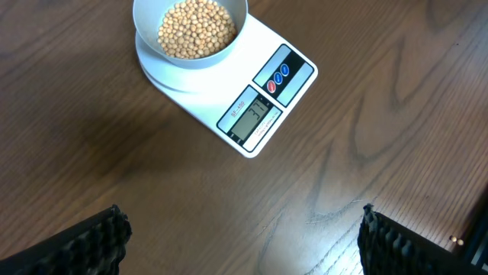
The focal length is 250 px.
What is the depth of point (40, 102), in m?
0.316
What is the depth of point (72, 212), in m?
0.293
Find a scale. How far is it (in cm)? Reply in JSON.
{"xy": [239, 95], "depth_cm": 30.8}
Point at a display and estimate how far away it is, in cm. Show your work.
Pixel: (242, 128)
Opposite edges: (237, 135), (262, 104)
Apparent size = sqrt((262 - 237)^2 + (135 - 104)^2) = 40 px
Real size ≈ 5.1 cm
Depth = focal length * real size / apparent size = 250 * 5.1 / 40 = 31.9 cm
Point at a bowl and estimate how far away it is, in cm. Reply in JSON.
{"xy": [153, 11], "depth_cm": 28.3}
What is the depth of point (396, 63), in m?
0.352
